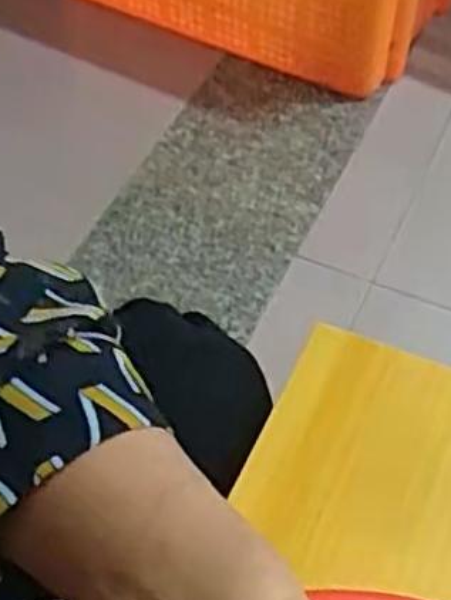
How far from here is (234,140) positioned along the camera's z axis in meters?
1.272

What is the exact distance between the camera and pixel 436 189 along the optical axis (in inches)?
68.58

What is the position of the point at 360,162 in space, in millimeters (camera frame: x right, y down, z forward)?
(258, -258, 1685)

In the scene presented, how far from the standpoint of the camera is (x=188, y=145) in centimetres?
126.1

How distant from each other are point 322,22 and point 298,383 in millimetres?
938

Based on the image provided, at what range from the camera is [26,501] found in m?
0.282

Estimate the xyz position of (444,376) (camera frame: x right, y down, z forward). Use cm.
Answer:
(9.7, 3.4, 38.5)

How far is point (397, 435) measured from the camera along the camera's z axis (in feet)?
1.266

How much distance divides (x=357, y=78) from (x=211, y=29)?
23.2cm

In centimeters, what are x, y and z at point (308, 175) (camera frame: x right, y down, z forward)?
(11.5, -16.9, 122.5)

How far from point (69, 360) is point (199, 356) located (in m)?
0.122

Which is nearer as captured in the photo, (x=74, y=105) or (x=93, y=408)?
(x=93, y=408)

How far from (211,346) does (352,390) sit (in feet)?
0.238

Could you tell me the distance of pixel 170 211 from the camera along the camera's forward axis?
3.819ft

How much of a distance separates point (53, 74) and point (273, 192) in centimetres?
45.7

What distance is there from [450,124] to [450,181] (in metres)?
0.255

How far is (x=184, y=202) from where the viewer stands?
1.183 meters

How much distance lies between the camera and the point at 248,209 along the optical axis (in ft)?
3.862

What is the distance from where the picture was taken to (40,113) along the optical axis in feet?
4.879

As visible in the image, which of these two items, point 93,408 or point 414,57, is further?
point 414,57
